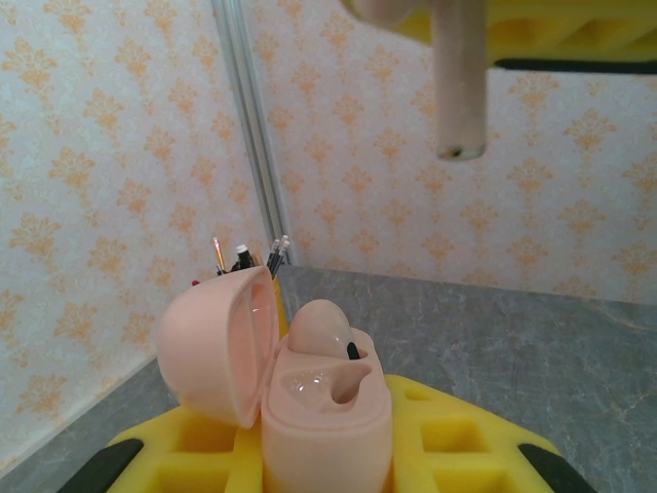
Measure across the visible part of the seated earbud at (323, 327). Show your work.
Physical size ≈ 1.3 cm
Endpoints: (292, 323), (352, 331)
Apparent size = sqrt((352 - 292)^2 + (331 - 323)^2) = 61 px
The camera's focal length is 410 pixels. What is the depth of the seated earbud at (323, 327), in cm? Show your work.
Distance from the camera = focal length * physical size / apparent size = 410 * 1.3 / 61 = 8.7 cm
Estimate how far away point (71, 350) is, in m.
0.528
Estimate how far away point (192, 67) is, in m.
0.668
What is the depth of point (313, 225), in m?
0.823
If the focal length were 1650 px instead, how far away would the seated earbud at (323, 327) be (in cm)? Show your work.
Distance from the camera = focal length * physical size / apparent size = 1650 * 1.3 / 61 = 35.2 cm
